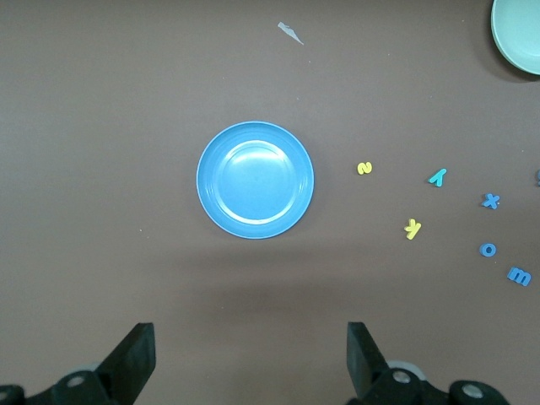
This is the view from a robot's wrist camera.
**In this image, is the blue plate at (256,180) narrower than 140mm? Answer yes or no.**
no

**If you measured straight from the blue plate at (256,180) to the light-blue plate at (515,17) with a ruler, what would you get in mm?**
516mm

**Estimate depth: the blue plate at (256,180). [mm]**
567mm

